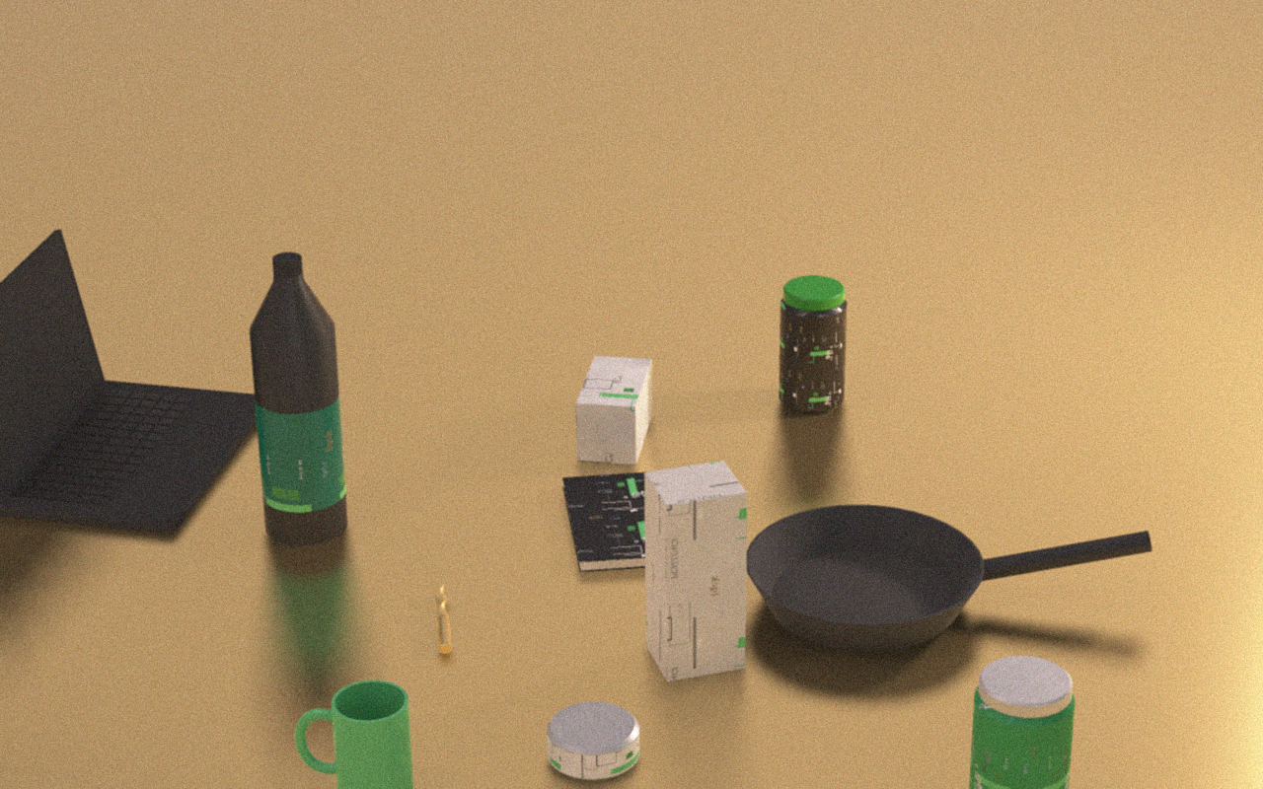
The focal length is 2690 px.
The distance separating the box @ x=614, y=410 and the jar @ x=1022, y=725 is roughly 3 feet.
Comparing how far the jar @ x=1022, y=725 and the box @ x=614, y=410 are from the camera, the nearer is the jar.
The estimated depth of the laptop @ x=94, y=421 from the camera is 10 feet.
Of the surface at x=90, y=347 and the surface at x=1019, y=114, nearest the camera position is the surface at x=90, y=347.
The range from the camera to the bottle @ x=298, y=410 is 9 feet.
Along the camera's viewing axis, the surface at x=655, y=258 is 11 feet out.
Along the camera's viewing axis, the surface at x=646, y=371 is 10 feet out.
